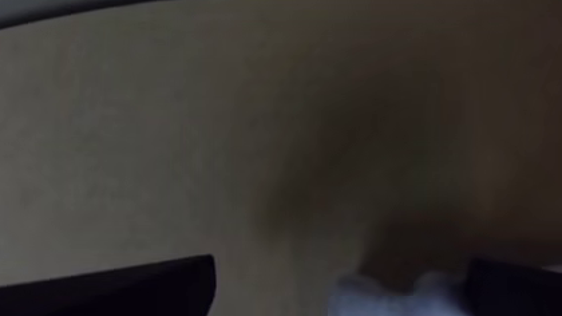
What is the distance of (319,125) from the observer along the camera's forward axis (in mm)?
160

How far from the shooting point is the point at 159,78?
17.8 centimetres

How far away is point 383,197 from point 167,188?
7.5cm

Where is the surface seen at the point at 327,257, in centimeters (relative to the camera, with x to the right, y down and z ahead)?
(1.4, 3.2, 14.6)

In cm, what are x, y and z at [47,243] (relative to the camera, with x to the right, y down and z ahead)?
(-9.3, 3.4, 16.5)

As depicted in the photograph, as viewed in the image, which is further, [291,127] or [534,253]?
[291,127]

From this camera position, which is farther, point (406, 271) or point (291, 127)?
point (291, 127)

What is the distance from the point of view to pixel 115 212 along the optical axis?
16.4 centimetres

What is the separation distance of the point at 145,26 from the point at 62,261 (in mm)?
102

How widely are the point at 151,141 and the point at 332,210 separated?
2.84 inches

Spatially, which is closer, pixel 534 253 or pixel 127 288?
pixel 127 288

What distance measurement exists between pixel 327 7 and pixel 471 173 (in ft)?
0.276

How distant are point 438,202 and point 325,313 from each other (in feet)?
0.168

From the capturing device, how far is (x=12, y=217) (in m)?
0.172

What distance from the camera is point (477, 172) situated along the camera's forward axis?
145 millimetres

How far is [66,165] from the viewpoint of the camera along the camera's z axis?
0.174m

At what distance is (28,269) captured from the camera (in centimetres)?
16.3

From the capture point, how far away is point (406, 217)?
0.145 m

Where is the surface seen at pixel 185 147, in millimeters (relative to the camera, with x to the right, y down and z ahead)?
(-35, -4, 167)

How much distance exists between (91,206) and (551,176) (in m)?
0.167

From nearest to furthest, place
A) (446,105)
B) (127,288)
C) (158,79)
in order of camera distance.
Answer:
(127,288) → (446,105) → (158,79)

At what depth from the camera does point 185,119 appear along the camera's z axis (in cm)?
17.0

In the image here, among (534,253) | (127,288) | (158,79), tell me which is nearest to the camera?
(127,288)
